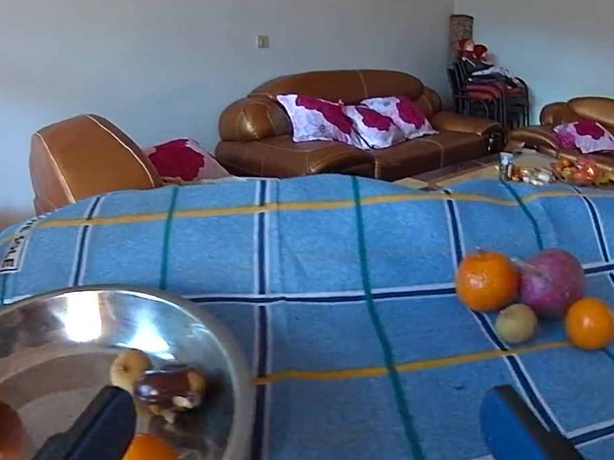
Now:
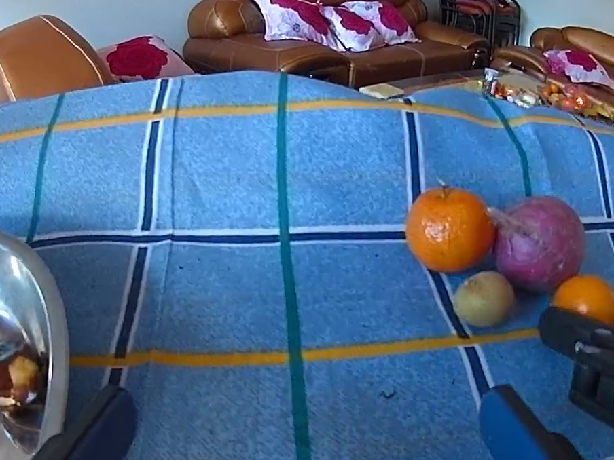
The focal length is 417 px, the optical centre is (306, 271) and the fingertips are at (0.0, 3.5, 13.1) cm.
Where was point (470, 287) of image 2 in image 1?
[506, 314]
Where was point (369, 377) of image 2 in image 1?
[444, 378]
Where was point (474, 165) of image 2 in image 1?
[499, 234]
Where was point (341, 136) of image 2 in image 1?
[403, 221]
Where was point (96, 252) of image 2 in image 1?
[225, 309]
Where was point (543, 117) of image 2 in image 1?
[549, 192]
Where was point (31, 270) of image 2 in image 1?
[195, 315]
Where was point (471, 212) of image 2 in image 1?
[501, 265]
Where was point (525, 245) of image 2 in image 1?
[540, 283]
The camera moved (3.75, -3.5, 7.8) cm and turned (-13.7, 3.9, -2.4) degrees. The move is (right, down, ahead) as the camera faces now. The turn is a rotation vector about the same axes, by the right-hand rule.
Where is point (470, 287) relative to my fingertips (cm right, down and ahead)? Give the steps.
In image 1: (506, 314)
Lens distortion: too large to triangulate
Depth by eye ≈ 18.0 cm
Right of the camera ≈ 7.5 cm
Down from the camera ≈ 0.7 cm
Offset = (right, down, depth) − fingertips = (7.5, 0.7, 18.0) − (0.0, 3.5, 13.1) = (7.5, -2.8, 4.9) cm
Would closing now pinch that exact spot? no
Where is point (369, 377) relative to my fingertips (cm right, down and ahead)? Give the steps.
In image 1: (444, 378)
Lens distortion: small
Without the rotation = (444, 378) rotated by (13.7, -3.9, 2.4) degrees = (407, 280)
Shift in y = 280 − 377 = -97 px
Pixels from centre = 280 − 271 = 9 px
Depth = (focal length × move down − pixels from centre × move ahead) ÷ shift = (417 × (-3.5) − 9 × 7.8) ÷ (-97) = (-1459.5 − 70.2) ÷ (-97) = -1529.7 ÷ (-97) = 15.8 cm
Right of the camera ≈ 2.4 cm
Down from the camera ≈ 4.2 cm
Offset = (right, down, depth) − fingertips = (2.4, 4.2, 15.8) − (0.0, 3.5, 13.1) = (2.4, 0.7, 2.7) cm
Would closing now pinch that exact spot? no
